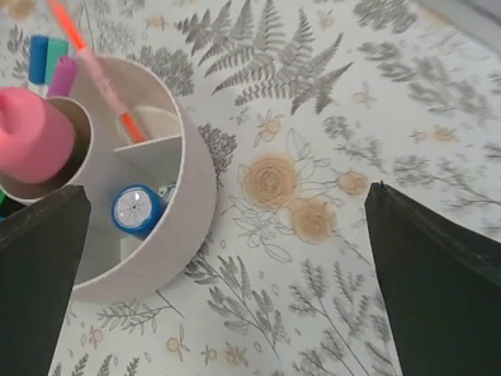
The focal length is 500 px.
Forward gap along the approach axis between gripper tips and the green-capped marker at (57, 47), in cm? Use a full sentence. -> Counting only the direction the gripper points, the green-capped marker at (57, 47) is ahead of the jaw tips by 15.6 cm.
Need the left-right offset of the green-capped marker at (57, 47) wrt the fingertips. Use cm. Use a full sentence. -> The lateral offset of the green-capped marker at (57, 47) from the gripper fingertips is 10.6 cm left.
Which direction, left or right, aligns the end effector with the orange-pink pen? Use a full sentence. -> To line up with the orange-pink pen, the gripper must shift left.
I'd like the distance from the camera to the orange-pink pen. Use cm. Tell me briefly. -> The orange-pink pen sits 32.7 cm from the camera.
